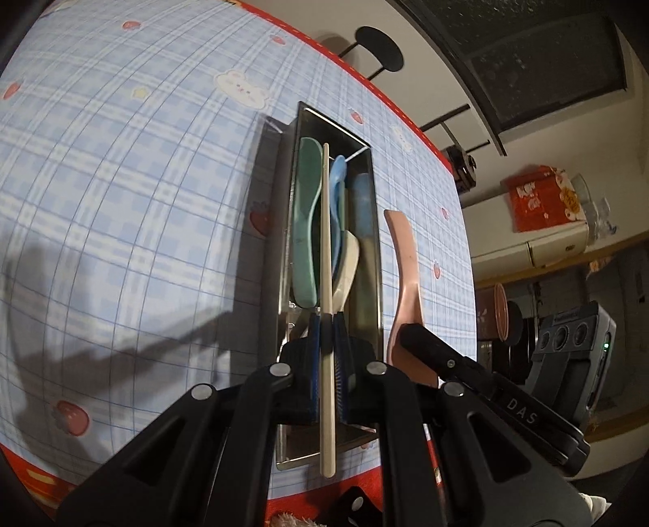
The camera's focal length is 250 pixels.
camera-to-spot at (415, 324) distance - 15.2 cm
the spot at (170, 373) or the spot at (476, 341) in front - the spot at (170, 373)
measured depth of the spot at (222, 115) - 18.4 cm
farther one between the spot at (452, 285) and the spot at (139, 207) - the spot at (452, 285)
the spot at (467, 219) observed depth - 170.0 cm
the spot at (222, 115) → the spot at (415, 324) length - 23.2 cm
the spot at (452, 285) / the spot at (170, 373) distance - 43.6 cm
